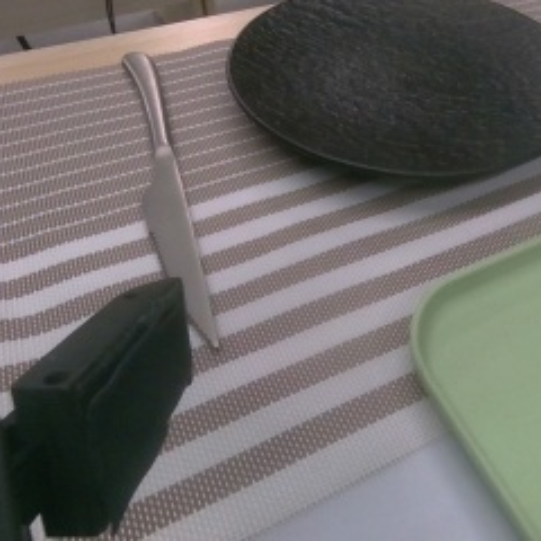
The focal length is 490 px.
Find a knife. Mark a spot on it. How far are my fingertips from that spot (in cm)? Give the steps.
Where the fingertips would meet: pixel (382, 303), depth ≈ 11.4 cm
Knife: pixel (170, 213), depth ≈ 23.4 cm
Forward = object depth − fingertip depth = 23.4 − 11.4 = 12.0 cm
Right of the fingertips ≈ -9.1 cm
Down from the fingertips ≈ -3.5 cm
Total distance = √(forward² + right² + down²) = √(12.0² + (-9.1)² + (-3.5)²) = 15.5 cm
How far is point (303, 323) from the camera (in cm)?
20.2
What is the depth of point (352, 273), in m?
0.218
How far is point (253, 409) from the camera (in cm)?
17.9
